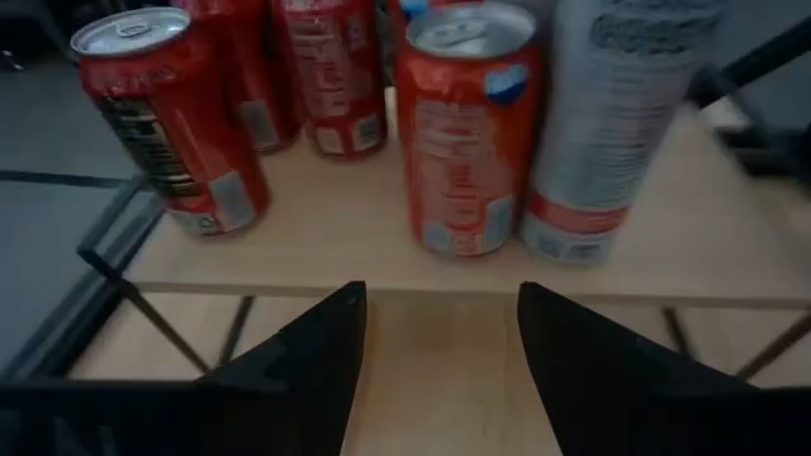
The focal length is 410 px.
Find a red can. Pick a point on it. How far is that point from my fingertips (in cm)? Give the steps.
Where the fingertips would meet: at (446, 303), depth ≈ 11.0 cm
Red can: at (325, 27), depth ≈ 24.0 cm
Forward = object depth - fingertip depth = 24.0 - 11.0 = 13.0 cm
Right of the fingertips ≈ -5.9 cm
Down from the fingertips ≈ -13.9 cm
Straight-line distance = sqrt(forward^2 + right^2 + down^2) = sqrt(13.0^2 + (-5.9)^2 + (-13.9)^2) = 19.9 cm
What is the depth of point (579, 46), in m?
0.155
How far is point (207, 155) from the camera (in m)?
0.217
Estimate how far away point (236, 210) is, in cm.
25.0
